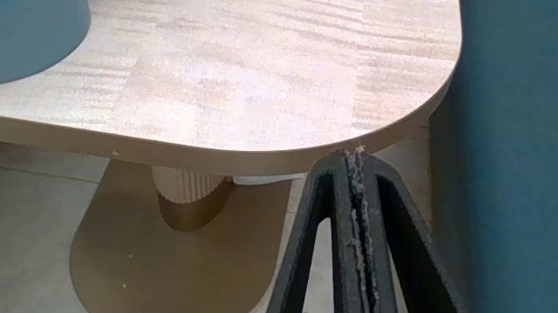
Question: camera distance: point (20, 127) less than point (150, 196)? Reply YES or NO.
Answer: YES

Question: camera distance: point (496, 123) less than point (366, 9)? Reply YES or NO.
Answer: NO

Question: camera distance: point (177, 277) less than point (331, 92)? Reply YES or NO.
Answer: NO

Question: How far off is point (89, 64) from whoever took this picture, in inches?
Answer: 13.6in

